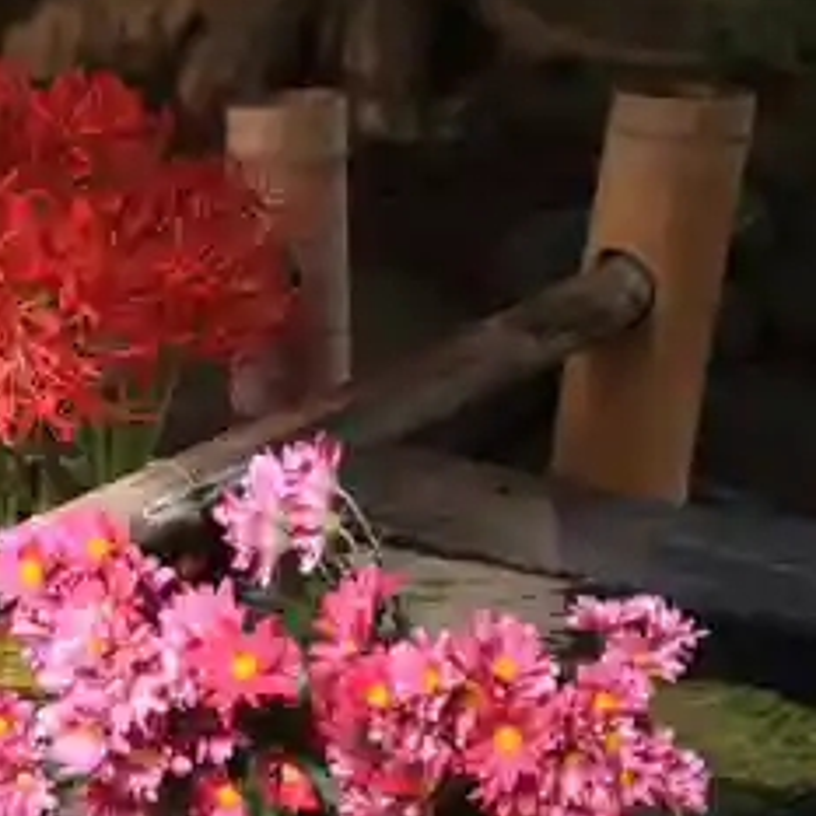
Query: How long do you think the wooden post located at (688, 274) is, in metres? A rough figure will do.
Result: 0.4 m.
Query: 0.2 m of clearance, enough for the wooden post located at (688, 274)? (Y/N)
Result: Y.
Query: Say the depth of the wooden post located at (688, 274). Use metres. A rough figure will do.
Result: 4.3 m.
